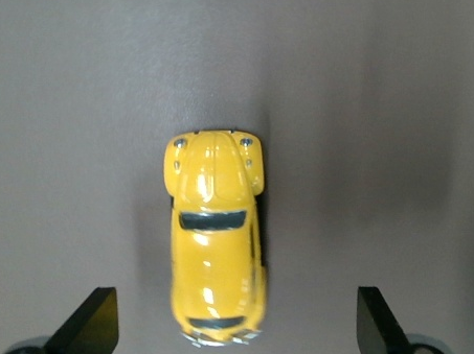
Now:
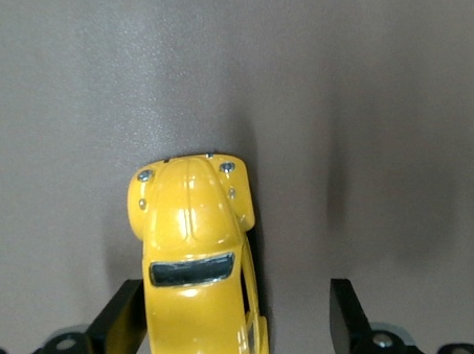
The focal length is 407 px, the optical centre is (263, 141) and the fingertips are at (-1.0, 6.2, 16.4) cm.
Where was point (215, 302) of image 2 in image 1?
[228, 246]
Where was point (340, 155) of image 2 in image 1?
[343, 138]
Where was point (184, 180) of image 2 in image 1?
[212, 149]
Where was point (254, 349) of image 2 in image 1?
[255, 288]
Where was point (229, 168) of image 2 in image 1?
[248, 143]
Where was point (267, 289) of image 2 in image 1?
[268, 241]
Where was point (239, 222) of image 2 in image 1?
[251, 187]
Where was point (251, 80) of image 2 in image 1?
[272, 73]
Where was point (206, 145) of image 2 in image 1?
[229, 123]
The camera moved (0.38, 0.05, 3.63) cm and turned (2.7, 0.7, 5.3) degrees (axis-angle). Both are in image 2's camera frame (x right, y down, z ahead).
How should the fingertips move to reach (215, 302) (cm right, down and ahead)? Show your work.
In image 1: (228, 246)
Lens distortion: small
With the camera's turn undone = (228, 246) rotated by (-2.7, -0.7, -5.3) degrees = (233, 270)
Parallax in y = 270 - 302 = -32 px
Pixels from centre = 270 - 141 = 129 px
Depth = (focal length · move down - pixels from centre · move ahead) / parallax = (407 · 0.05 - 129 · 3.63) / (-32) = (20.35 - 468.27) / (-32) = -447.92 / (-32) = 14.0 cm
Right of the camera = (x - centre x) · depth / focal length = (215 - 263) · 14.0 / 407 = -1.7 cm
Down from the camera = (y - centre y) · depth / focal length = (302 - 141) · 14.0 / 407 = 5.5 cm
Offset = (right, down, depth) - fingertips = (-1.7, 5.5, 14.0) - (-1.0, 6.2, 16.4) = (-0.7, -0.7, -2.4) cm
Would the fingertips close on that exact spot? yes
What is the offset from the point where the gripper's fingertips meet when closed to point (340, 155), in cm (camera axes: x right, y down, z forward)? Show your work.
In image 1: (343, 138)
Lens distortion: small
With the camera's turn undone = (343, 138) rotated by (-2.7, -0.7, -5.3) degrees = (338, 150)
Parallax in y = 150 - 155 = -5 px, too small to triangulate
Depth ≈ 17.0 cm
Right of the camera = (x - centre x) · depth / focal length = (340 - 263) · 17.0 / 407 = 3.2 cm
Down from the camera = (y - centre y) · depth / focal length = (155 - 141) · 17.0 / 407 = 0.6 cm
Offset = (right, down, depth) - fingertips = (3.2, 0.6, 17.0) - (-1.0, 6.2, 16.4) = (4.2, -5.6, 0.6) cm
Would the fingertips close on that exact spot? no
